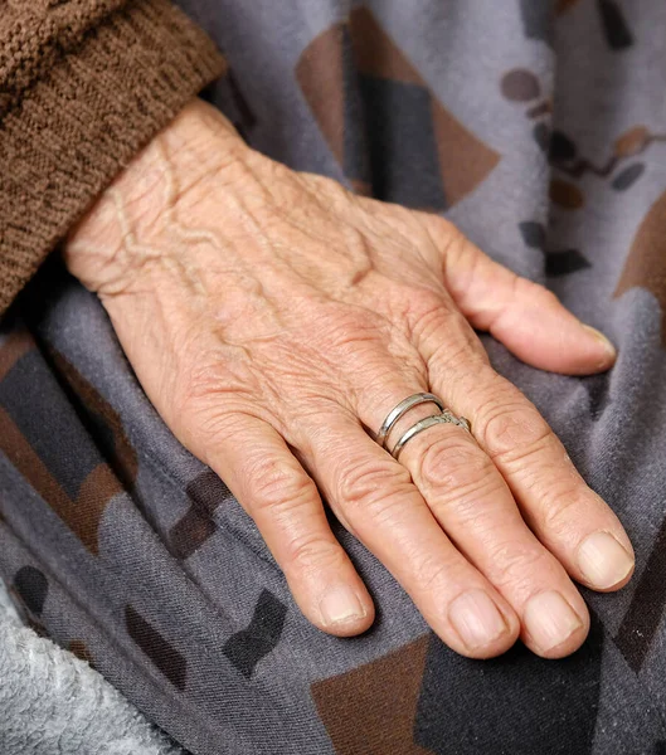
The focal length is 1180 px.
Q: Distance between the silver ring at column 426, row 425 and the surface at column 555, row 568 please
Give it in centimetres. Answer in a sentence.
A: Taking depth into account, the silver ring at column 426, row 425 and the surface at column 555, row 568 are 5 centimetres apart.
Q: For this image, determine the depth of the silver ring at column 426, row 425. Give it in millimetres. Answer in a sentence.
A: The distance between the lens and the silver ring at column 426, row 425 is 303 millimetres.
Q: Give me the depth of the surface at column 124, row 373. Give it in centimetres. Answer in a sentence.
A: The range from the camera to the surface at column 124, row 373 is 33 centimetres.
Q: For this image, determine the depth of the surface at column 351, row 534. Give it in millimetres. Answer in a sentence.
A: From the viewpoint of this photo, the surface at column 351, row 534 is 297 millimetres away.
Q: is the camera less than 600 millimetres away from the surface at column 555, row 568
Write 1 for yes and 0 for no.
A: 1
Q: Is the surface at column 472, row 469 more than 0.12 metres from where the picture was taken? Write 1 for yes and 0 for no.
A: 1
